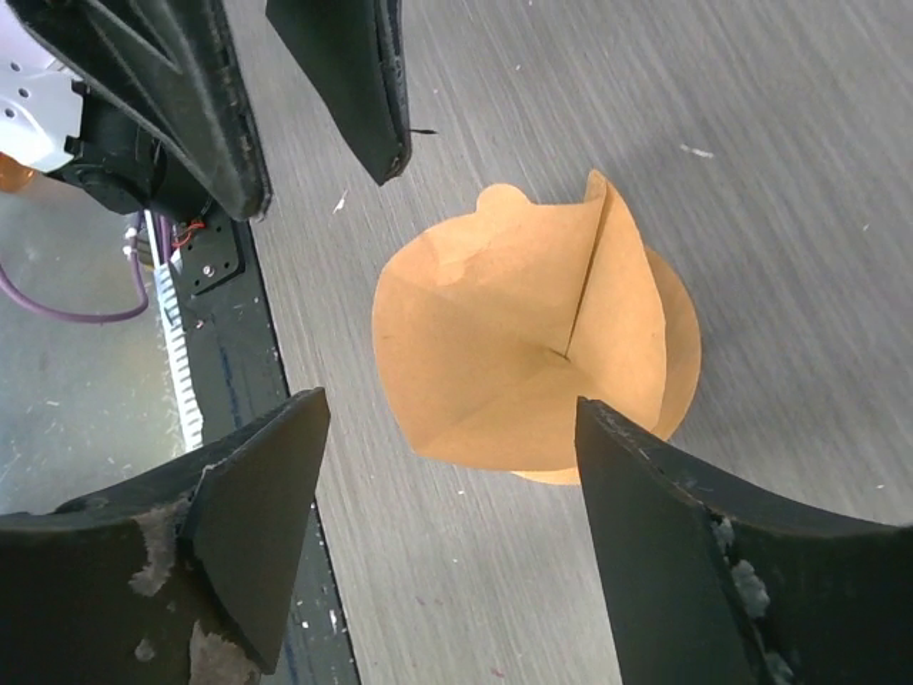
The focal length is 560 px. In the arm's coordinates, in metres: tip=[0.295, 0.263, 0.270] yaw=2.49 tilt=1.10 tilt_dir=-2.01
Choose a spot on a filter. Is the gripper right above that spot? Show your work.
Filter: at (514, 357)
Spot straight below the gripper: (523, 420)
Gap right in the image ≈ -0.010 m
Gap up in the image ≈ 0.029 m
Image right, in the arm's axes = (cos(yaw), sin(yaw)) = (cos(2.49), sin(2.49)) = (-0.795, 0.606)
Image up, in the arm's axes = (-sin(yaw), cos(yaw)) = (-0.606, -0.795)
Move = gap right × image right + gap up × image up = -0.010 × (-0.795, 0.606) + 0.029 × (-0.606, -0.795) = (-0.010, -0.029) m
Target = tip + move = (0.295, 0.263) + (-0.010, -0.029) = (0.285, 0.234) m
Distance to move = √((-0.010)² + (-0.029)²) = 0.031 m
Lined up (within 0.02 m)? 0.031 ≥ 0.02, so no
